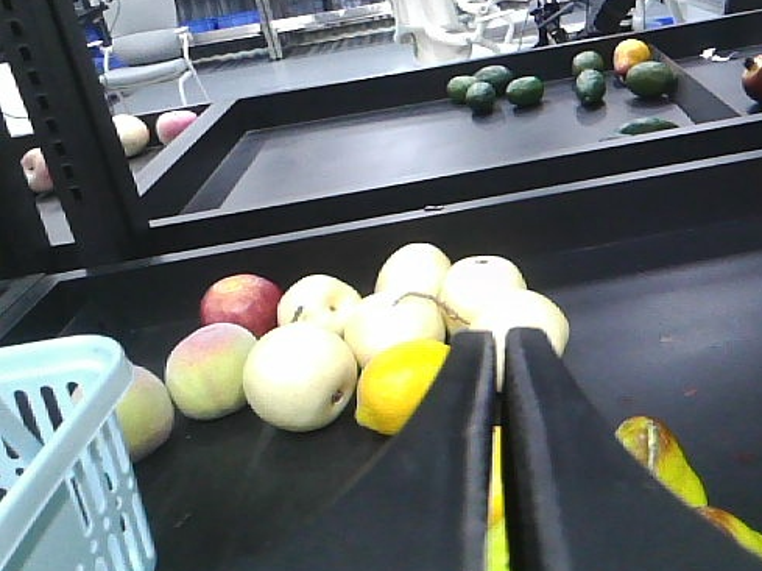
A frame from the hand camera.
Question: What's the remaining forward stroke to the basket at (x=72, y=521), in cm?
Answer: Close to 22 cm.

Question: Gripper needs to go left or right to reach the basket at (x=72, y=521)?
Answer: Left, no doubt.

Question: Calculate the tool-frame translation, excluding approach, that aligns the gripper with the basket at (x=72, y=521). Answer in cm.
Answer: Move 22 cm left and 24 cm down.

